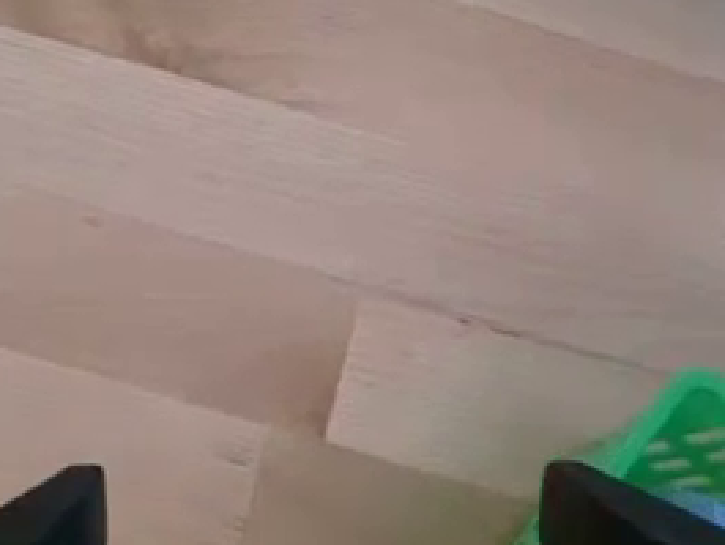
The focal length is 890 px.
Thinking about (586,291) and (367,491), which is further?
(586,291)

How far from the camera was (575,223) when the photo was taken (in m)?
0.281

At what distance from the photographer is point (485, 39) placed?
288 millimetres

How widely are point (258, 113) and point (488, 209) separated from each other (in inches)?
2.95

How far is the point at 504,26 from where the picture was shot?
0.290 metres

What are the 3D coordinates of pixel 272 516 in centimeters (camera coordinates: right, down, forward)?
(-2.6, 7.0, 24.9)

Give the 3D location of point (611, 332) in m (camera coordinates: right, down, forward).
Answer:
(0.073, 0.019, 0.276)

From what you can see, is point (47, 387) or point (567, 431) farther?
point (567, 431)

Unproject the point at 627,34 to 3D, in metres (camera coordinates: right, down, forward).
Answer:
(0.081, -0.073, 0.296)

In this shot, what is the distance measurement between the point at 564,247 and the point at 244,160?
0.327 feet

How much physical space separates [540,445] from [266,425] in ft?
0.264

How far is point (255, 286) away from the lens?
262 mm

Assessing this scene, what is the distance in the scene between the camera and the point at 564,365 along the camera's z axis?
0.892 feet

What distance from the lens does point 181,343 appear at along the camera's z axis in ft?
0.836

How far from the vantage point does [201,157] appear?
0.875 feet

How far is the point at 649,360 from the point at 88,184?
0.574 feet

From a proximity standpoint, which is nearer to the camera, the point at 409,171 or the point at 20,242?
the point at 20,242

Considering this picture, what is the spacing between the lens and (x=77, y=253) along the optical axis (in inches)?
10.05

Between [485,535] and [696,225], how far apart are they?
4.49 inches

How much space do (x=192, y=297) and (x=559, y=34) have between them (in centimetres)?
14.0

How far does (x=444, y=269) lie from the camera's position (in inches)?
10.70
